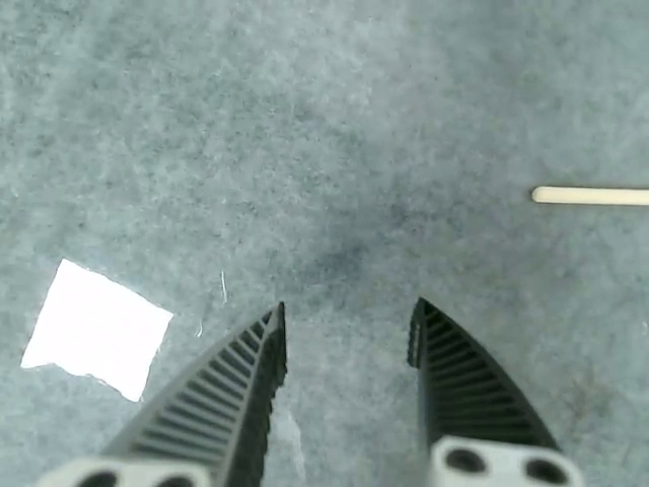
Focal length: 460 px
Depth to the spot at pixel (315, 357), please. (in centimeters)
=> 17.3 cm
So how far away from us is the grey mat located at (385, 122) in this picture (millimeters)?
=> 163 mm
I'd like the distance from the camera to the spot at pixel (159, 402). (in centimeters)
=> 9.0 cm
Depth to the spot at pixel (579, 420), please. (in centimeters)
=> 18.7 cm
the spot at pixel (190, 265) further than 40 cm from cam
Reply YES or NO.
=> NO
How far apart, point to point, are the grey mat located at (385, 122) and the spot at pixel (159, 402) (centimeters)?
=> 11.8 cm
